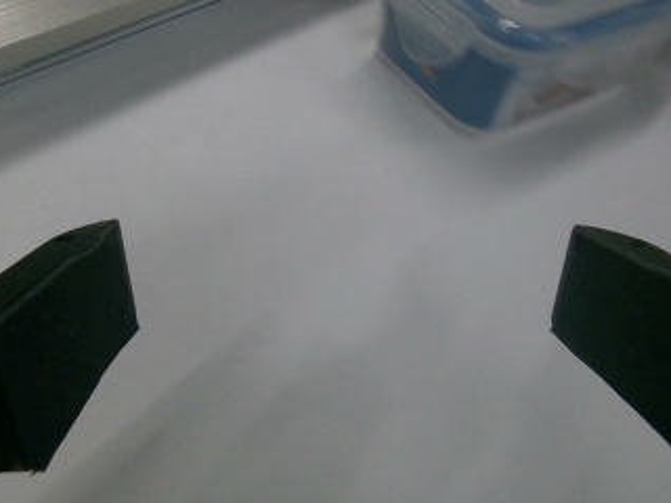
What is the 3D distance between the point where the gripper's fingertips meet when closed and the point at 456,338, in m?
0.05

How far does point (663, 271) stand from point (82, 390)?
0.10 m

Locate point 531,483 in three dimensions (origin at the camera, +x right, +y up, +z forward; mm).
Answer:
(50, -59, 118)

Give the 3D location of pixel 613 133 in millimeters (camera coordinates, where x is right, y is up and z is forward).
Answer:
(124, 53, 209)

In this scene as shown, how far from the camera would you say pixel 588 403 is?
0.436 feet

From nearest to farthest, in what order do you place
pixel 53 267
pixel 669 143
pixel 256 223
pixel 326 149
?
pixel 53 267 → pixel 256 223 → pixel 326 149 → pixel 669 143

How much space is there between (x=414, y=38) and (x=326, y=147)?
62 mm

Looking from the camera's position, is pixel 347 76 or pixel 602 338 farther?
pixel 347 76

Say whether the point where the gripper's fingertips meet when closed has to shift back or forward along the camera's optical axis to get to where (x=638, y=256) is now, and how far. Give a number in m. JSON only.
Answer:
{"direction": "back", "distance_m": 0.037}

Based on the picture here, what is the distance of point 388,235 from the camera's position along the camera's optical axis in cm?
15.9

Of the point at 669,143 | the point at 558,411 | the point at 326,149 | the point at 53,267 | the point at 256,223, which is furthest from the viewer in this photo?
the point at 669,143

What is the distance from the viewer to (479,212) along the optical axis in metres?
0.17

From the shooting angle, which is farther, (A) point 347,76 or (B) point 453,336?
(A) point 347,76

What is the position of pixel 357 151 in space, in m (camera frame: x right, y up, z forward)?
(0.008, 0.039, 0.182)

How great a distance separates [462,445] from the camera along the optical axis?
121 mm

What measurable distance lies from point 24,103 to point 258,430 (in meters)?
0.16

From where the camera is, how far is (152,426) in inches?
4.46

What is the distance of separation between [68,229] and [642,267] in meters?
0.15

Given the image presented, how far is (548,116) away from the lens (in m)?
0.21

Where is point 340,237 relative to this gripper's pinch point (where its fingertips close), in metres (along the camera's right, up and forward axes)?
(-0.003, 0.007, 0.044)

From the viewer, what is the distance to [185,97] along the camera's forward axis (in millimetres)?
189

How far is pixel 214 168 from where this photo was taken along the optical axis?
0.549 ft

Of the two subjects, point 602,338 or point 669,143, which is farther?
point 669,143

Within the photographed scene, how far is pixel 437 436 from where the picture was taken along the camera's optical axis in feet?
0.40

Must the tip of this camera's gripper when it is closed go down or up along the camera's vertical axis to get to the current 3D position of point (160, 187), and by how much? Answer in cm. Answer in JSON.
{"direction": "up", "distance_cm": 2.5}

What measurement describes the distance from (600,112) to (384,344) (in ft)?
0.54

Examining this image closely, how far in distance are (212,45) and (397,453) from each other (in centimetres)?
19.2
